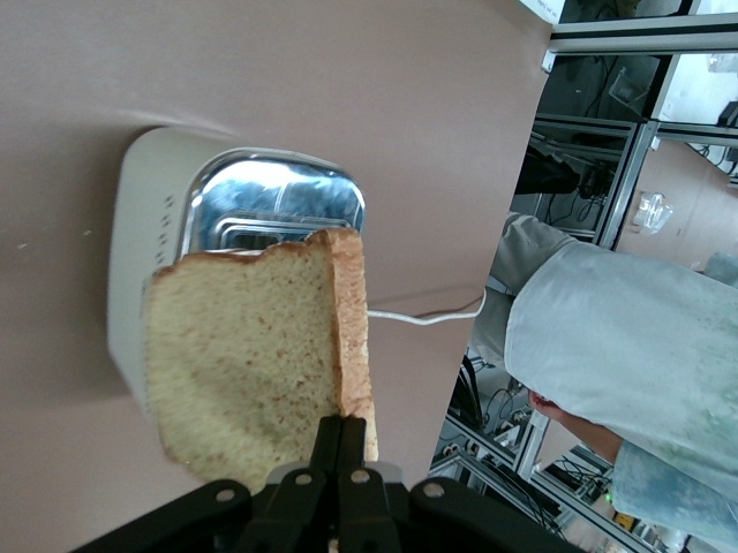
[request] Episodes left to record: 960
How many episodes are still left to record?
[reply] 960 episodes
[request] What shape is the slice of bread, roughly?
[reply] roughly square
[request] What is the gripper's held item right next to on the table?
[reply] a toaster
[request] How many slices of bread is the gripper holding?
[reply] one
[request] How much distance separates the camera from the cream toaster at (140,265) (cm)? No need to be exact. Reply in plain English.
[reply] About 34 cm from the camera.
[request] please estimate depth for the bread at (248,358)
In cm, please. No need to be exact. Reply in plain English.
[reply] The bread at (248,358) sits about 18 cm away.
